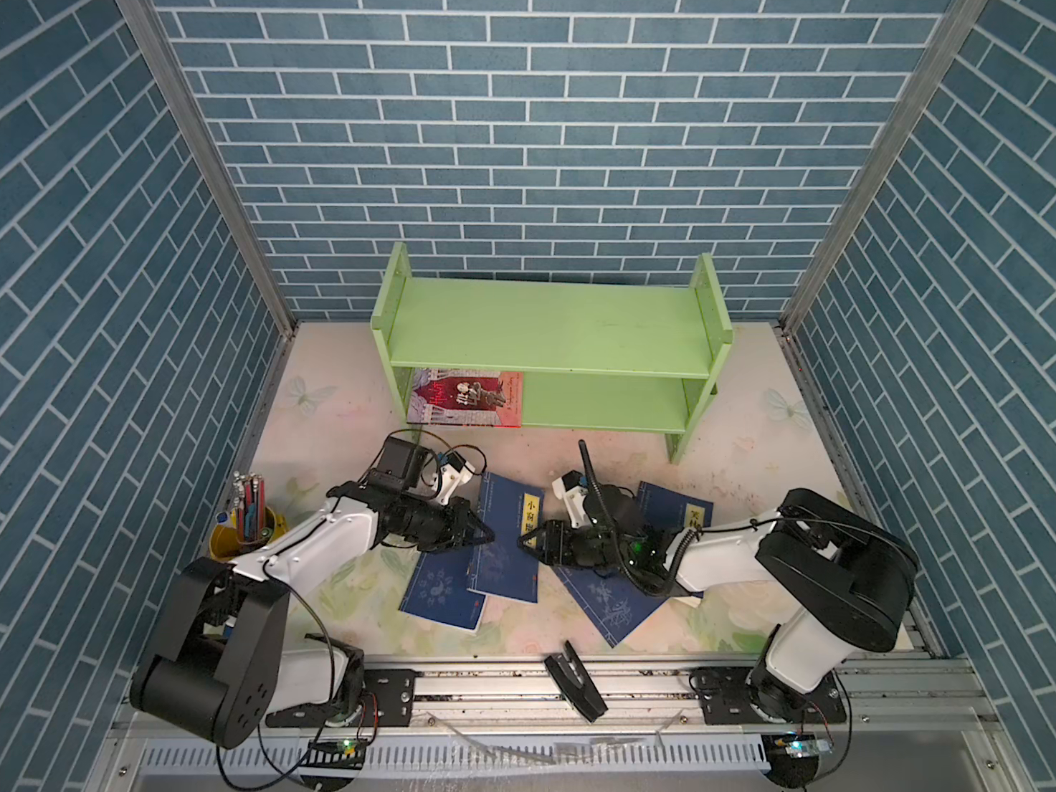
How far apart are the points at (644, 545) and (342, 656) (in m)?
0.41
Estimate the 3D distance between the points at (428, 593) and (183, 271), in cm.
68.8
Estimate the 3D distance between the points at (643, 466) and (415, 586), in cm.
46.1
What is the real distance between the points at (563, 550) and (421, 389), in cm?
38.0
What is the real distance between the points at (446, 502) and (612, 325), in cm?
38.1
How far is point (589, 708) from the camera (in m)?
0.72
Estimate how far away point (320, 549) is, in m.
0.53
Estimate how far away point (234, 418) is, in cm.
107.7
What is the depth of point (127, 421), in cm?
76.7
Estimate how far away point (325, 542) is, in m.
0.54
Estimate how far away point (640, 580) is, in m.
0.69
